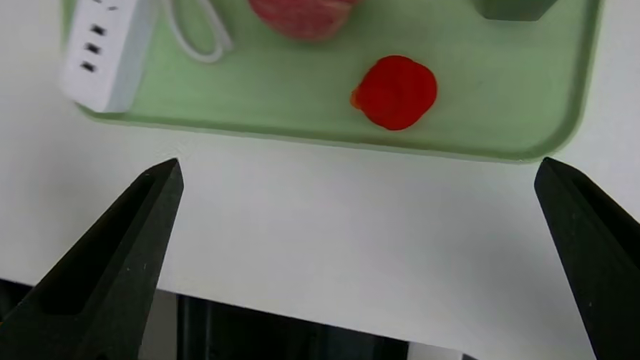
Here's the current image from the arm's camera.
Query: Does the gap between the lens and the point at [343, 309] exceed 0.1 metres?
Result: yep
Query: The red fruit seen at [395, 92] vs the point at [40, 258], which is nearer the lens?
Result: That would be the red fruit seen at [395, 92].
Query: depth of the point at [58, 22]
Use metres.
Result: I'd estimate 0.388 metres.
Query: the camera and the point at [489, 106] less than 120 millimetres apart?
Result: nope
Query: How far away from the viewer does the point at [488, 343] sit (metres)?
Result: Close to 0.317 metres.
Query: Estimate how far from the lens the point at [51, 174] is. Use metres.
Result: Close to 0.409 metres.
